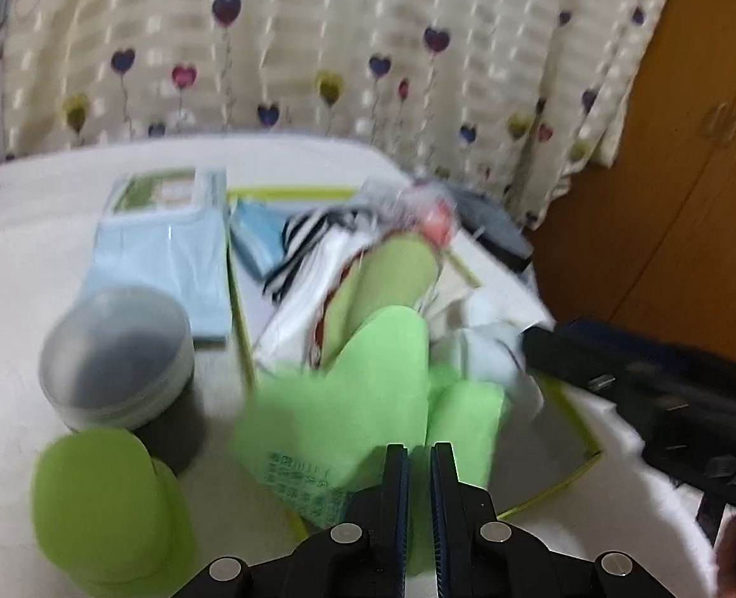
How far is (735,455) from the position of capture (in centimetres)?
5.4

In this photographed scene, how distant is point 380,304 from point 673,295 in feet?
2.841

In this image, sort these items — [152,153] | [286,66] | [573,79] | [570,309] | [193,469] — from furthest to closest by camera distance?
[570,309], [573,79], [286,66], [152,153], [193,469]

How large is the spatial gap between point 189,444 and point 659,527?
0.270 metres

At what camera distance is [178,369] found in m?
0.131

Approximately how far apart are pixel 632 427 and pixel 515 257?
2.030 ft

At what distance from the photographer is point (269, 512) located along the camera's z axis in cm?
14.6

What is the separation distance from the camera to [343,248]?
0.229 meters

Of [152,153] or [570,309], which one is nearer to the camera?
[152,153]

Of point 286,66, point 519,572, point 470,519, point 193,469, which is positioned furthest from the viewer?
point 286,66

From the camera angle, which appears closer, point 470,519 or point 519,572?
point 519,572

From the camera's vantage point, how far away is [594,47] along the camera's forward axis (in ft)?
2.167

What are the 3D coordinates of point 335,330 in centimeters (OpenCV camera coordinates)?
(-1.4, 1.3, 17.0)

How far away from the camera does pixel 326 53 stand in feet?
2.080

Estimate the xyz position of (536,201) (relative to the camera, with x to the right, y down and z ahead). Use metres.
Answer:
(0.432, -0.267, 0.940)

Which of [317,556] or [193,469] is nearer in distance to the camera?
[317,556]

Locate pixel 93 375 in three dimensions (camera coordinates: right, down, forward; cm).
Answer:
(-10.6, 2.4, 12.0)

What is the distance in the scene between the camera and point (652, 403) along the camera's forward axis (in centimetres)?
8.1

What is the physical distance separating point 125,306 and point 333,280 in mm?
103

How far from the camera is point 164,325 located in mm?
142

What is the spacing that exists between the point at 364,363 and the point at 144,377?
8.2 centimetres

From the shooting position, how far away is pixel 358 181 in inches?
17.42

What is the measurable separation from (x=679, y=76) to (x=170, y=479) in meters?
1.094
